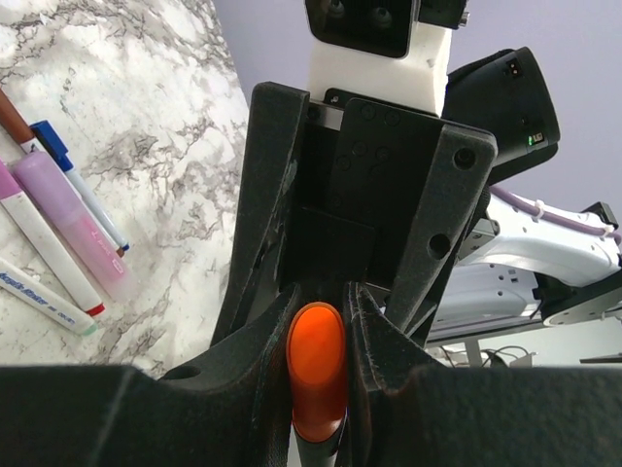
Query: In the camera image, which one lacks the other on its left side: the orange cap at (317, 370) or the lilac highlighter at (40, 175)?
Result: the lilac highlighter
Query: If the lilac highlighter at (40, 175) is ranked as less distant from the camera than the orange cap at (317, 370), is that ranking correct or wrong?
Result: wrong
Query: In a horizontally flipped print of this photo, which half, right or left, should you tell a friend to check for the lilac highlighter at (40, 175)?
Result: right
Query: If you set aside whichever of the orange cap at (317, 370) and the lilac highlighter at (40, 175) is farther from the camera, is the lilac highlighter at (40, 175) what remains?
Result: no
